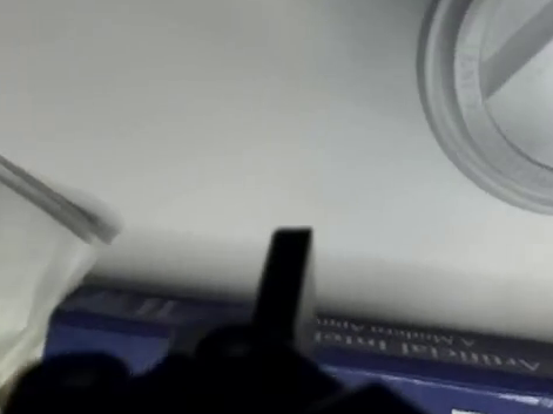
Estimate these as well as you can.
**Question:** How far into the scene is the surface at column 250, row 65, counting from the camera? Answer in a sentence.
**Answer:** Measured from the camera, the surface at column 250, row 65 is 13.6 inches away.

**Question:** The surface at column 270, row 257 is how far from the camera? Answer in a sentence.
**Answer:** Relative to the camera, the surface at column 270, row 257 sits at a depth of 5.7 inches.

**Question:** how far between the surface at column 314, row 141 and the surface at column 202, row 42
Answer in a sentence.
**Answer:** From the surface at column 314, row 141 to the surface at column 202, row 42 it is 2.3 inches.

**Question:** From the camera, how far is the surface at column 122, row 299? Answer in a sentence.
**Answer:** Measured from the camera, the surface at column 122, row 299 is 13.9 inches away.

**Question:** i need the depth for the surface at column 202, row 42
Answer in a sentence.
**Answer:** Along the camera's viewing axis, the surface at column 202, row 42 is 13.6 inches out.

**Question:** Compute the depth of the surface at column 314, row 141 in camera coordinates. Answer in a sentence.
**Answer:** Looking through the camera, the surface at column 314, row 141 is about 13.7 inches away.

